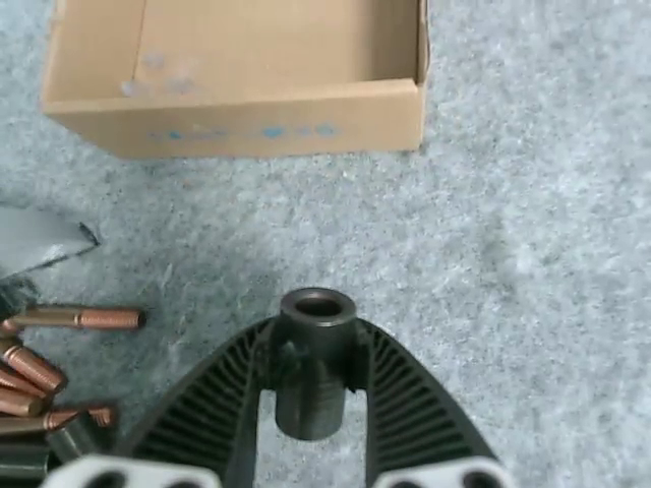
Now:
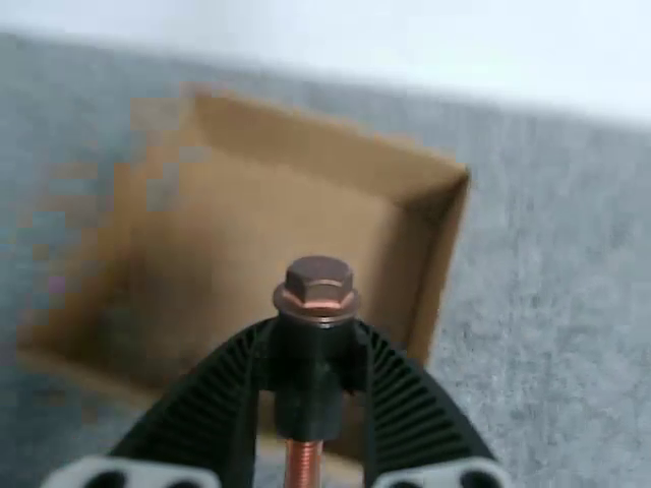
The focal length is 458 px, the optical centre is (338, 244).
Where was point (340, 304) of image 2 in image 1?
moved
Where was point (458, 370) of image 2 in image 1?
[478, 23]
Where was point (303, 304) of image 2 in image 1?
moved
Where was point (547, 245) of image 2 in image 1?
out of view
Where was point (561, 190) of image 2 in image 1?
out of view
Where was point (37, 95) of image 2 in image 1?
out of view
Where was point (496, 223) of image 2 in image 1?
out of view
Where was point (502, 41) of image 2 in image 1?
out of view
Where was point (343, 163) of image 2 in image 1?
out of view
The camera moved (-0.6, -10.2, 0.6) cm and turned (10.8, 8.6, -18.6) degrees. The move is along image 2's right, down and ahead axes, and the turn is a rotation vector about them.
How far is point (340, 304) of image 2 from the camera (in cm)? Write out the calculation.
Match in image 1: it moved, so can't triangulate
Depth: about 10.2 cm
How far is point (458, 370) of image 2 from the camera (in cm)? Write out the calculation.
Match in image 1: (478, 23)
Lens distortion: small
Corrected for the turn = (478, 23) rotated by (-10.8, -8.6, 18.6) degrees = (444, 166)
Shift in y = 166 - 370 = -204 px
Pixels from centre = 166 - 244 = -78 px
Depth = (focal length * move down - pixels from centre * move ahead) / shift = (458 * (-10.2) - (-78) * 0.6) / (-204) = (-4671.6 - (-46.8)) / (-204) = -4624.8 / (-204) = 22.7 cm
